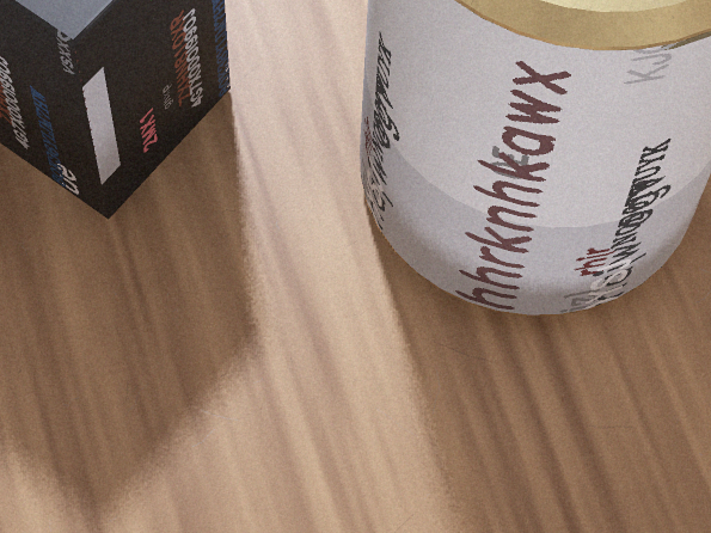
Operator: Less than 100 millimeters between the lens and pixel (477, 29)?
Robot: no
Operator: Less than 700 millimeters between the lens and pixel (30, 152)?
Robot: yes
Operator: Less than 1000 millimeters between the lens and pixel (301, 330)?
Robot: yes
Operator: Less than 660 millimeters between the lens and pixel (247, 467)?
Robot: yes
